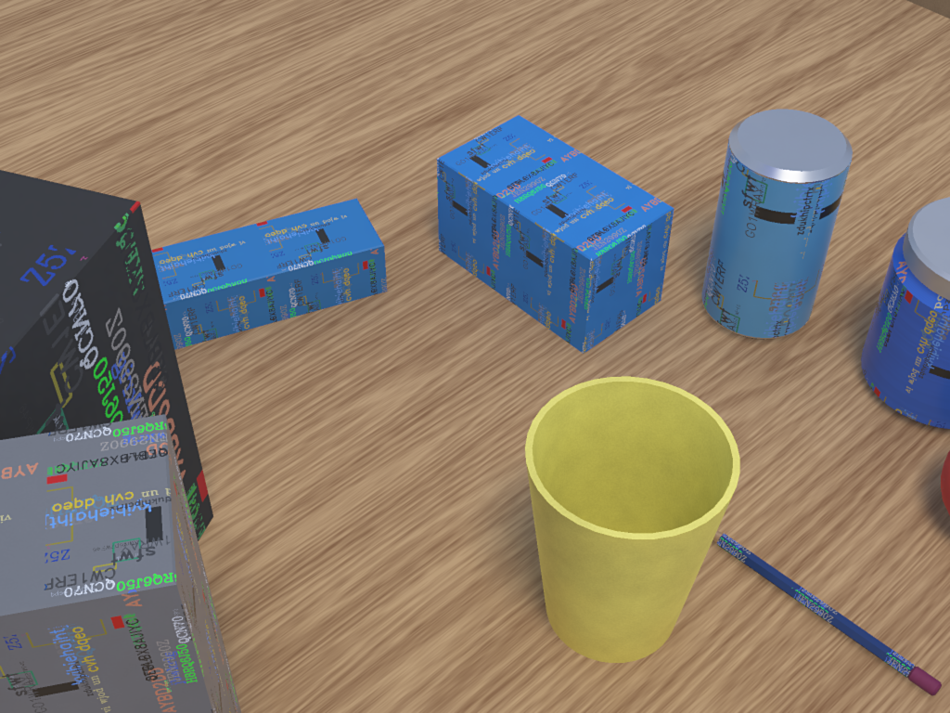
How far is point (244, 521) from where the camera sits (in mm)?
644

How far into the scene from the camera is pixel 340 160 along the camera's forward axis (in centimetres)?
86.6

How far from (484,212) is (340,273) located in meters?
0.09

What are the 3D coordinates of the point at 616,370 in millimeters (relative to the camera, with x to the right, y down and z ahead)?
(82, 8, 722)

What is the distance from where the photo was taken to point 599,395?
1.840 feet

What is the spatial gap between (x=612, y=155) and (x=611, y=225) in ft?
0.60

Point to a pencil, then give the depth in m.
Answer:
(829, 615), 0.597 m

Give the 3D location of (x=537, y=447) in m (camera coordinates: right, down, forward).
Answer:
(0.027, 0.039, 0.543)

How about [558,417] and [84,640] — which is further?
[558,417]

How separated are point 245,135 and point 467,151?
8.35 inches

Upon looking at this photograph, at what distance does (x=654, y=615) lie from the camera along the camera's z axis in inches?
21.75

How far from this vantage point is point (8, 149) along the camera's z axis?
2.867 ft

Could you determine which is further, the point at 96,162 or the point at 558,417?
the point at 96,162

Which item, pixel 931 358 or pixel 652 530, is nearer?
pixel 652 530

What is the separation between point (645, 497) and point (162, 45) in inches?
22.98

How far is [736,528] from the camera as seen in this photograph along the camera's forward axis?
0.64 meters

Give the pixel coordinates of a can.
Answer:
(774, 222)

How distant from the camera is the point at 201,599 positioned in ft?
1.48

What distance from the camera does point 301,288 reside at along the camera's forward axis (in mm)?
739
